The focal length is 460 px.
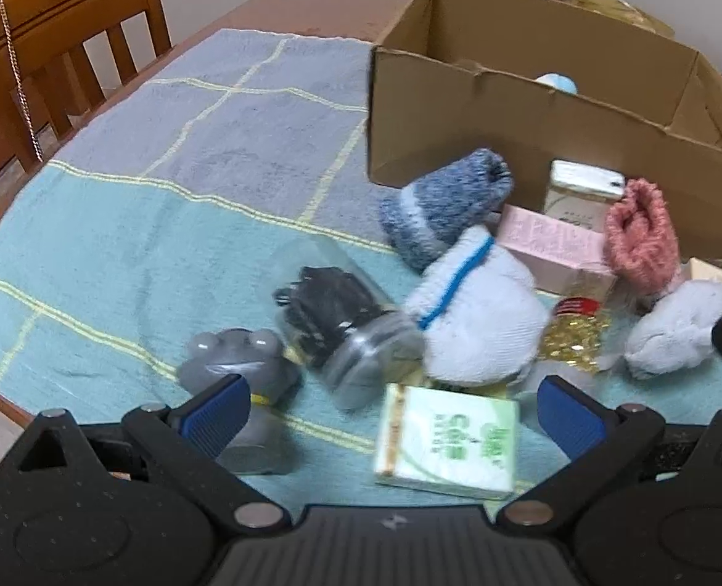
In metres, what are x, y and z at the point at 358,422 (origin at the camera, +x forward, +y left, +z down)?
(0.223, 0.002, 0.064)

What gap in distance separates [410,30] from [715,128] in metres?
0.28

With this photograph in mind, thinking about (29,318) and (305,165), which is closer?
(29,318)

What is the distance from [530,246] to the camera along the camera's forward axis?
0.845 ft

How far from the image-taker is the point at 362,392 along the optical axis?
0.678 ft

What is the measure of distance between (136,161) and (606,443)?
383mm

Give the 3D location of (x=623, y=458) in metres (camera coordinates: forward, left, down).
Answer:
(0.072, -0.048, 0.032)

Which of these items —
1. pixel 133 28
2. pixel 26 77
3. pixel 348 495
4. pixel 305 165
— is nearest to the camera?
pixel 348 495

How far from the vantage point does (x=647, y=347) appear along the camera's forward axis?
199mm

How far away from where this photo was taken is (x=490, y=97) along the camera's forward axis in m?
0.24

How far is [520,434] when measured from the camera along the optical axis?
21.9 centimetres

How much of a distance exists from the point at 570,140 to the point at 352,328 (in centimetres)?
17.1

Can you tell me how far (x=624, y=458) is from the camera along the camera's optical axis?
72mm

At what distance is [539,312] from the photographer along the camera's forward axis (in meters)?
0.21

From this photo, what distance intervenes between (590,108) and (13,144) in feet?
2.54

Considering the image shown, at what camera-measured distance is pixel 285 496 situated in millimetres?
198

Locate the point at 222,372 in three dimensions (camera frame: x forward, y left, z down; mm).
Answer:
(195, 61, 35)

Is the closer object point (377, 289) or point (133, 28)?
point (377, 289)

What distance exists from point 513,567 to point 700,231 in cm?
31.5

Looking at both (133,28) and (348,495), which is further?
(133,28)

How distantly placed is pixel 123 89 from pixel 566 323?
1.647 feet

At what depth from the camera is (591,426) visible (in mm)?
102

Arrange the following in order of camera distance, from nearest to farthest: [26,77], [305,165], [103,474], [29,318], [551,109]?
[103,474] → [551,109] → [29,318] → [305,165] → [26,77]
